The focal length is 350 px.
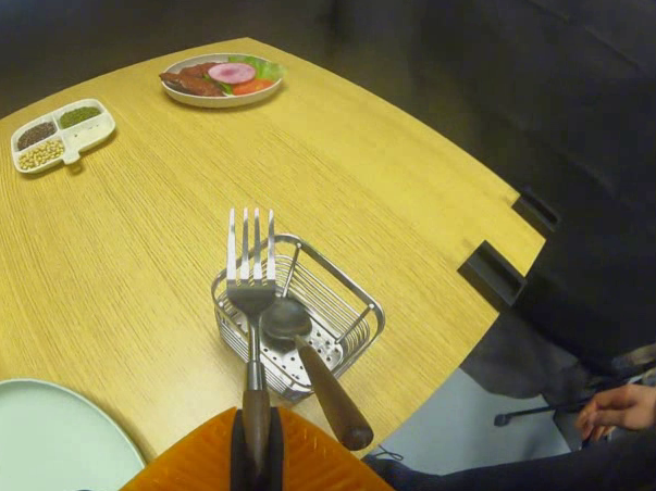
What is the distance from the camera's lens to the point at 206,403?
24.3 cm

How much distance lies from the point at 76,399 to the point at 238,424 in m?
0.186

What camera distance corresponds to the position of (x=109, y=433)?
0.188 metres

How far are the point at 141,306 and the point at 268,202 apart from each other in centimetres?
18.9

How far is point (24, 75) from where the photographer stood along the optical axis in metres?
0.376

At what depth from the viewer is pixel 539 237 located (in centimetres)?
46.5

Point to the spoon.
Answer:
(310, 353)

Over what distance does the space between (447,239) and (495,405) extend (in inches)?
46.41

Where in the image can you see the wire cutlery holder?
(357, 311)

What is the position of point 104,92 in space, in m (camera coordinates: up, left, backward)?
(0.332, 0.383, -0.481)

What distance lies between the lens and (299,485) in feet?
0.255

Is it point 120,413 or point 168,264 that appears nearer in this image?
point 120,413

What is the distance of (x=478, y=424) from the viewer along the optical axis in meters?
1.091

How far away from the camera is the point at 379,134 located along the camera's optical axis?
522mm

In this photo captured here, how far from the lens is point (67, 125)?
38.9cm

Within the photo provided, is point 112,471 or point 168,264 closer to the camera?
point 112,471

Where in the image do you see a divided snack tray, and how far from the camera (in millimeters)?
[61, 134], 372 millimeters

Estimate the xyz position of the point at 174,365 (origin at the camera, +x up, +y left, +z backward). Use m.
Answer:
(-0.115, 0.124, -0.255)

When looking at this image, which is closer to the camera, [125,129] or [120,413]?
[120,413]

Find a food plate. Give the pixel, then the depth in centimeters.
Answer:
(222, 78), 50.4 centimeters

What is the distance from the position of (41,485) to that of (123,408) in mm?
122

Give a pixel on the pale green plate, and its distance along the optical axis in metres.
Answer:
(37, 456), 0.151 metres
